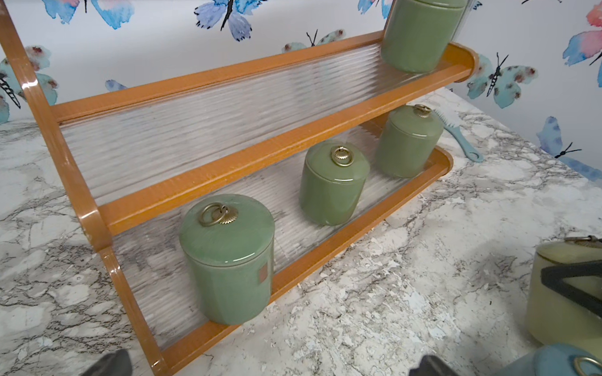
Quick one: depth of point (577,372)?
Options: 84.4 cm | 44.7 cm | 23.7 cm
Answer:
23.7 cm
Is point (486,112) farther from the camera than point (26,296), or is it the other way around?
Options: point (26,296) | point (486,112)
Answer:
point (486,112)
How far are point (239,206) and point (519,246) from each other?
Options: 82.9 cm | 39.7 cm
Answer:
39.7 cm
Compute the depth of point (519,246) in camera coordinates.
Options: 419.6 cm | 93.1 cm | 197.6 cm | 43.8 cm
Answer:
43.8 cm
Between point (290,371) and point (341,172), which is nearer the lens?
Options: point (290,371) | point (341,172)
Answer:
point (290,371)
For this image, determine the depth of point (239,206).
Options: 15.4 cm | 25.0 cm | 40.7 cm
Answer:
25.0 cm
How far does point (486,112) sit from point (577,372)?
Options: 66.5 cm | 120.6 cm
Answer:
66.5 cm
